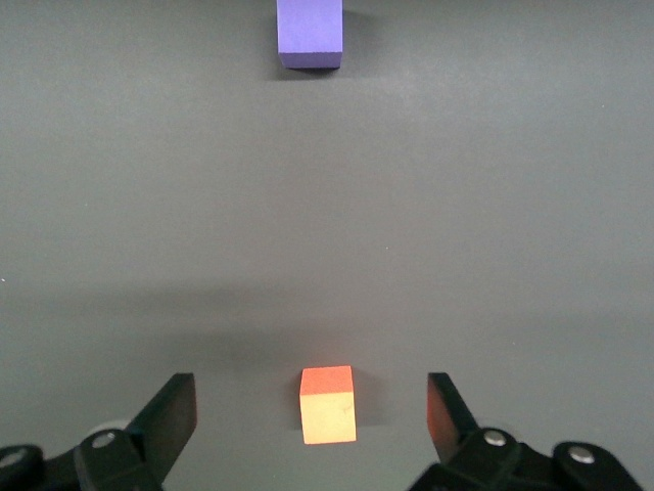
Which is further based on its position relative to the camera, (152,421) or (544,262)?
(544,262)

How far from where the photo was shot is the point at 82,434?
1.686 ft

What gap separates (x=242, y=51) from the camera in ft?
1.402

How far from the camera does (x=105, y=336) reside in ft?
1.601

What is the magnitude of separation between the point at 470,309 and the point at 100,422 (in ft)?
1.631

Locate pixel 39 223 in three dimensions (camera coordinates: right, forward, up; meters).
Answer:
(-0.341, 0.460, 0.028)

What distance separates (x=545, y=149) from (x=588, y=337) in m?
0.242

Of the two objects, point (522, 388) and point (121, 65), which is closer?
point (121, 65)

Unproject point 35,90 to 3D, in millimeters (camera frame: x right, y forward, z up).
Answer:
(-325, 432, 173)

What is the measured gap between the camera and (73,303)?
0.479 metres

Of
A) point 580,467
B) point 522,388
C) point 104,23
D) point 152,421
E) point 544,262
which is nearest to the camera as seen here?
point 580,467

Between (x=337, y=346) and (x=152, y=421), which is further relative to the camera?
(x=337, y=346)

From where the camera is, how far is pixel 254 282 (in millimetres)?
477

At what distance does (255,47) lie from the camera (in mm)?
427

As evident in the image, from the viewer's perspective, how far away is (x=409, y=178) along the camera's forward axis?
455 mm

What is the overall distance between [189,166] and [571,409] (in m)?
0.570

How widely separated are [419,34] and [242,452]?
555 mm

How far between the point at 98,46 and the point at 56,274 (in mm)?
267

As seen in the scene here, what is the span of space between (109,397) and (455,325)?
449 millimetres

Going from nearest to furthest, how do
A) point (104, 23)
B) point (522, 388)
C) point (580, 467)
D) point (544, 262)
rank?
point (580, 467) < point (104, 23) < point (544, 262) < point (522, 388)

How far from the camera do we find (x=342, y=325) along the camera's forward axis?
488 millimetres

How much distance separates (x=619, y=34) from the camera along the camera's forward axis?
42.7 cm

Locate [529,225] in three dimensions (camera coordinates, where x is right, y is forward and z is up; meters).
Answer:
(0.237, 0.466, 0.025)
